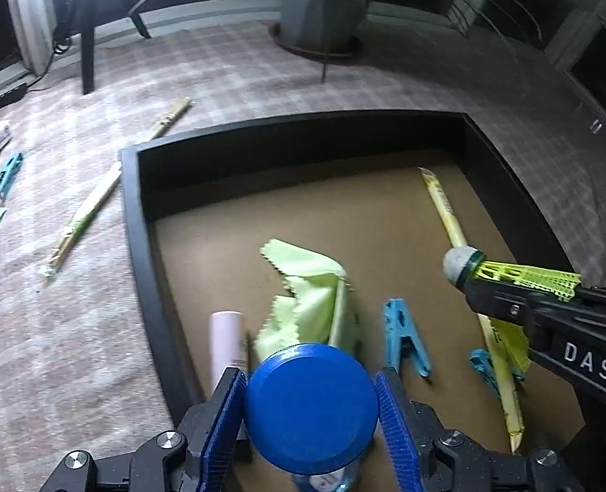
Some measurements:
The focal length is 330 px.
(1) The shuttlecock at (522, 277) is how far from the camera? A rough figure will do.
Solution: Estimated at 144 millimetres.
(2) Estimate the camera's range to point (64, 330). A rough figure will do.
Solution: It's 171 millimetres away.
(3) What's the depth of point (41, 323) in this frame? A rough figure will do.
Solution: Depth: 168 millimetres.
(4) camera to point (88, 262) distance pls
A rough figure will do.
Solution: The camera is 197 millimetres from point (88, 262).
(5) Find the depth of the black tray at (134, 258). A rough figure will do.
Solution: It's roughly 158 millimetres from the lens.
